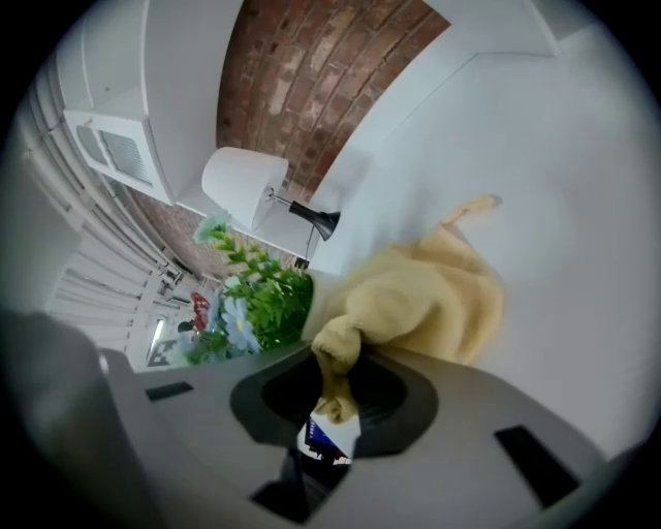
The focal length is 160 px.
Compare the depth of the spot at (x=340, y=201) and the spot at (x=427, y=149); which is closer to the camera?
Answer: the spot at (x=427, y=149)
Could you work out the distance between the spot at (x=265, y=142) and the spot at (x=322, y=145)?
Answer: roughly 21.6 centimetres
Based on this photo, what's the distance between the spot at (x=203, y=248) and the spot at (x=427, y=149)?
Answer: roughly 204.7 centimetres
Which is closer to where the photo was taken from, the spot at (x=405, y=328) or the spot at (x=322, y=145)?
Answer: the spot at (x=405, y=328)
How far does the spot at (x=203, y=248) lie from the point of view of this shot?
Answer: roughly 145.1 centimetres
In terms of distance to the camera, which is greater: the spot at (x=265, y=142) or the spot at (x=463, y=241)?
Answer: the spot at (x=265, y=142)
